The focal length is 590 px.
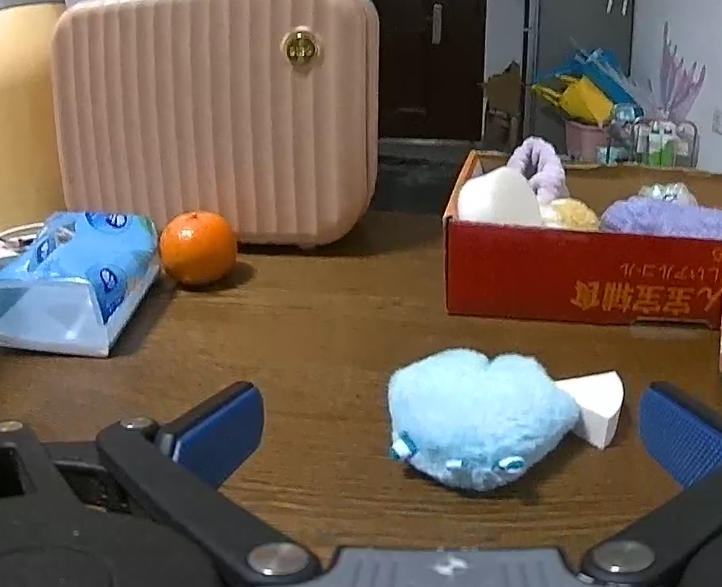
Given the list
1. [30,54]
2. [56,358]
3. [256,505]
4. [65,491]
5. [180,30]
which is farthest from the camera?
[30,54]

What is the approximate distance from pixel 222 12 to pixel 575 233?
0.321m

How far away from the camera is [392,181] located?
1.305 metres

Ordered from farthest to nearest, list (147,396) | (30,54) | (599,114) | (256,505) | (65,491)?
1. (599,114)
2. (30,54)
3. (147,396)
4. (256,505)
5. (65,491)

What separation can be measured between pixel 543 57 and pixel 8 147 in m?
2.707

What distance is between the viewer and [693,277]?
1.135 feet

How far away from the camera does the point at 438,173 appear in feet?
4.155

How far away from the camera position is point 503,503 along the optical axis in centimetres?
24.2

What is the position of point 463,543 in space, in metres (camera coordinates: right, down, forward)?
(0.038, 0.102, 0.223)

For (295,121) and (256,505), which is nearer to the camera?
(256,505)

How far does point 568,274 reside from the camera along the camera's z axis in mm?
368

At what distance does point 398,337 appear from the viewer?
0.380 meters

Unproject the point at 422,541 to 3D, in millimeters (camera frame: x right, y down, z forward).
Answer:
(22, 102, 226)

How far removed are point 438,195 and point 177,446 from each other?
1185 mm

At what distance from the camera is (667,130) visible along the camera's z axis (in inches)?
65.96

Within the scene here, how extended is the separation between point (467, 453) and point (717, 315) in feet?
0.785

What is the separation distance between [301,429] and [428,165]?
1070mm

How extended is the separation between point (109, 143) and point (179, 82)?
0.301ft

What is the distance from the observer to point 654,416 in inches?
4.81

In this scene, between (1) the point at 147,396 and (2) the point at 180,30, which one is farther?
(2) the point at 180,30

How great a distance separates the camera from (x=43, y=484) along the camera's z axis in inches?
3.01

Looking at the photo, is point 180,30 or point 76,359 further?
point 180,30

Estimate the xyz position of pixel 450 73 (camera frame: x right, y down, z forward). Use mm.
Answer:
(682, -1747, 4438)
